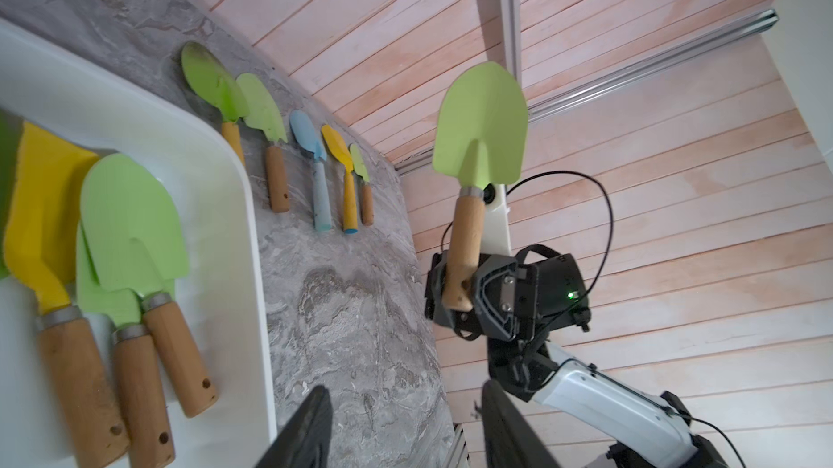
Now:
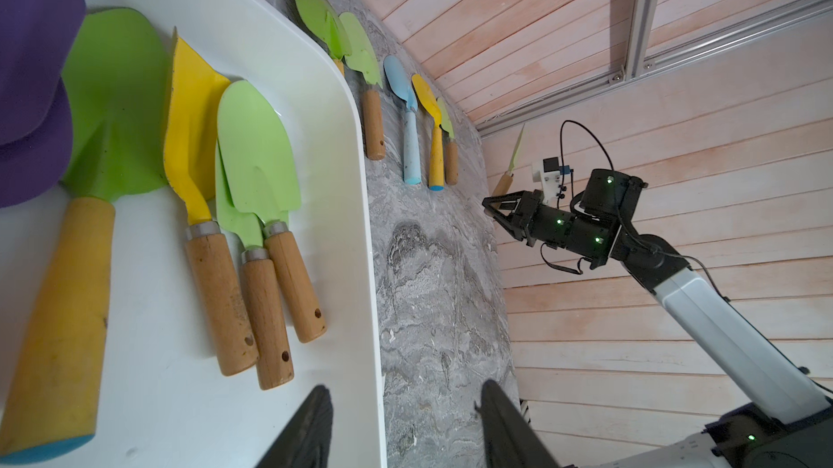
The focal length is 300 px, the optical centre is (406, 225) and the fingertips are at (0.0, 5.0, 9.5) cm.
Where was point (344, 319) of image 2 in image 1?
[238, 385]
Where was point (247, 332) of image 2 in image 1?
[114, 420]
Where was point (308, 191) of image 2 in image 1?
[198, 255]
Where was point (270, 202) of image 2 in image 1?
[150, 273]
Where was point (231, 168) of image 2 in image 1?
[97, 246]
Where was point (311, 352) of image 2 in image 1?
[198, 426]
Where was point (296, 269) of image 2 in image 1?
[180, 341]
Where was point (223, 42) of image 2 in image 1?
[87, 122]
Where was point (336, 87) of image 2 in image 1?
[221, 155]
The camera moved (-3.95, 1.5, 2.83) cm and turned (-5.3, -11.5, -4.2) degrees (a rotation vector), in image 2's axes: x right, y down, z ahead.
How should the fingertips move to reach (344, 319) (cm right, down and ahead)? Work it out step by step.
Match in image 1: (238, 385)
Lens distortion: small
Without the rotation = (238, 385) rotated by (5.3, 11.5, 4.2) degrees = (306, 330)
Shift in x = 306 - 344 = -38 px
Pixels from centre = 306 - 406 = -100 px
Depth = (focal length * move right - pixels from centre * move ahead) / shift = (300 * (-3.95) - (-100) * 2.83) / (-38) = (-1185 - (-283)) / (-38) = -902 / (-38) = 23.7 cm
Right of the camera ≈ -4.9 cm
Down from the camera ≈ 7.0 cm
Offset = (right, down, depth) - fingertips = (-4.9, 7.0, 23.7) - (0.0, 5.0, 9.5) = (-4.9, 2.0, 14.2) cm
If I closed now, would that point be between the fingertips? no
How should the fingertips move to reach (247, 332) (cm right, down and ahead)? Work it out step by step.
Match in image 1: (114, 420)
Lens distortion: small
Without the rotation = (114, 420) rotated by (5.3, 11.5, 4.2) degrees = (213, 342)
Shift in x = 213 - 247 = -34 px
Pixels from centre = 213 - 406 = -193 px
Depth = (focal length * move right - pixels from centre * move ahead) / shift = (300 * (-3.95) - (-193) * 2.83) / (-34) = (-1185 - (-546.19)) / (-34) = -638.81 / (-34) = 18.8 cm
Right of the camera ≈ -10.0 cm
Down from the camera ≈ 6.3 cm
Offset = (right, down, depth) - fingertips = (-10.0, 6.3, 18.8) - (0.0, 5.0, 9.5) = (-10.0, 1.3, 9.3) cm
If I closed now, would that point be between the fingertips? no
